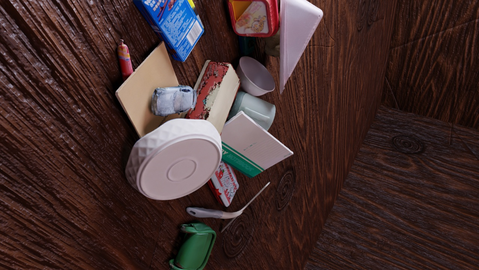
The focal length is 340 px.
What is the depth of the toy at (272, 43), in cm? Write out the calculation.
Opposite edges: (279, 29), (279, 56)
True span ≈ 7.6 cm
Span in pixels = 56 − 29 = 27 px
Distance from the camera = focal length × true span / span in pixels = 340 × 7.6 / 27 = 95.7 cm
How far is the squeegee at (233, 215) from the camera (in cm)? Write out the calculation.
Opposite edges: (186, 210), (269, 184)
True span ≈ 25.0 cm
Span in pixels = √((269 − 186)² + (210 − 184)²) = 87 px
Distance from the camera = focal length × true span / span in pixels = 340 × 25.0 / 87 = 97.7 cm
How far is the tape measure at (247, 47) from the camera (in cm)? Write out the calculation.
Opposite edges: (246, 36), (246, 55)
True span ≈ 4.9 cm
Span in pixels = 55 − 36 = 19 px
Distance from the camera = focal length × true span / span in pixels = 340 × 4.9 / 19 = 87.7 cm
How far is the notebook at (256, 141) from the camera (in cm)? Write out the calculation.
Opposite edges: (225, 122), (276, 163)
True span ≈ 16.6 cm
Span in pixels = √((276 − 225)² + (163 − 122)²) = 65 px
Distance from the camera = focal length × true span / span in pixels = 340 × 16.6 / 65 = 86.8 cm
